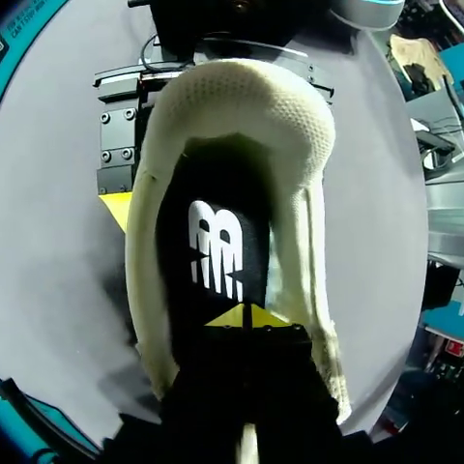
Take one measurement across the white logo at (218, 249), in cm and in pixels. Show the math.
Real size ≈ 2.5 cm
Edges: (195, 249), (242, 249)
Apparent size = 242 − 195 = 47 px
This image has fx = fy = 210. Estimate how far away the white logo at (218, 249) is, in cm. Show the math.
Depth = focal length × real size ÷ apparent size = 210 × 2.5 ÷ 47 = 11.2 cm
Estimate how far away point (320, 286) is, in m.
0.083
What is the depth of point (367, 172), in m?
0.195
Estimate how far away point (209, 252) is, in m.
0.106
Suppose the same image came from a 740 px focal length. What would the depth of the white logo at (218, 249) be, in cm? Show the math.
Depth = focal length × real size ÷ apparent size = 740 × 2.5 ÷ 47 = 39.4 cm
